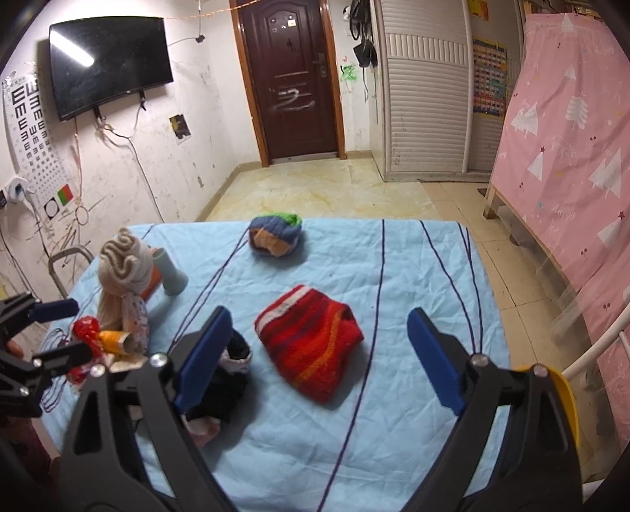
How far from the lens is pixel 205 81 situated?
1662 millimetres

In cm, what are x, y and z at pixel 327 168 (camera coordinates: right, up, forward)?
(8.3, 77.3, 225.6)

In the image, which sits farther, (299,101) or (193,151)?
(299,101)

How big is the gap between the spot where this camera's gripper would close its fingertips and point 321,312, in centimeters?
4.6

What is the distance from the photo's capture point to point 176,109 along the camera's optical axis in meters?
1.337

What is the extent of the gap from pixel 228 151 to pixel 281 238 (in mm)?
2433

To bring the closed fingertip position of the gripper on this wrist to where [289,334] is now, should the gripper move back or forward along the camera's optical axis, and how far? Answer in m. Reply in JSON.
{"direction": "forward", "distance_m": 0.030}

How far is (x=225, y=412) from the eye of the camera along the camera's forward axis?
0.407 ft

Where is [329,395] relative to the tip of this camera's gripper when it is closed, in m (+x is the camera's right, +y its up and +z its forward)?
(0.006, -0.058, 0.007)

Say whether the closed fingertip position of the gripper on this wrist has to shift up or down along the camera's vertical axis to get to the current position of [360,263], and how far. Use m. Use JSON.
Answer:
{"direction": "up", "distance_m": 0.022}

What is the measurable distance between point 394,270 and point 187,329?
0.661 ft

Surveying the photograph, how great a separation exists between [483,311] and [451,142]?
6.441 feet

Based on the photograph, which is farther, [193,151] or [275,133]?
[275,133]

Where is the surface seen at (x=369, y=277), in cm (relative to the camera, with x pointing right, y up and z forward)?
(4.6, -2.6, 21.6)

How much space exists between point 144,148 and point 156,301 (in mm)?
1387

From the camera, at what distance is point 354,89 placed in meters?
1.928

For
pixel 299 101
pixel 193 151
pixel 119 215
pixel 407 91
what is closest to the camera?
pixel 119 215

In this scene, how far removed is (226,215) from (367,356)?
1.882 metres

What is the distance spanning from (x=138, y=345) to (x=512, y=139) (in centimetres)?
168.3

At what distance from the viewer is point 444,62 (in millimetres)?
1200

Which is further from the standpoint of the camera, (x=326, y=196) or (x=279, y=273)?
(x=326, y=196)

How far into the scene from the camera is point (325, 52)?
1.736 metres

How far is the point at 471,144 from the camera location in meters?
1.634

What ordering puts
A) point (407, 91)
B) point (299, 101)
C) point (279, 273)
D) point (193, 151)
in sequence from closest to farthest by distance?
point (279, 273) → point (407, 91) → point (193, 151) → point (299, 101)

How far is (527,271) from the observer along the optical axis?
1.024m

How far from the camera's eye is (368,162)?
2.280 meters

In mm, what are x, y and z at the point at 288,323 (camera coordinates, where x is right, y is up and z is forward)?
(-22, -53, 165)
